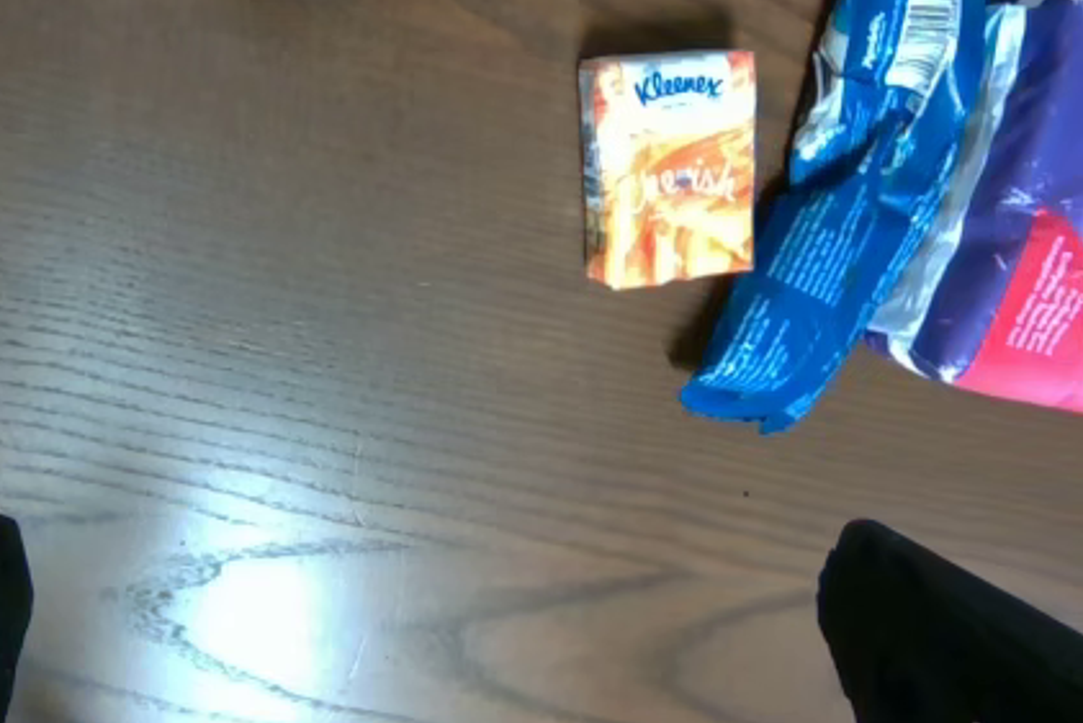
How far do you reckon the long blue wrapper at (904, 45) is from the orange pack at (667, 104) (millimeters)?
That's roughly 83 millimeters.
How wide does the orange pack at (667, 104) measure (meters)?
Best guess: 0.055 meters.
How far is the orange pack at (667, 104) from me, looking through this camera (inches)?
Depth: 10.2 inches.
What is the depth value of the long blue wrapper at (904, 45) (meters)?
Depth: 0.268 meters.
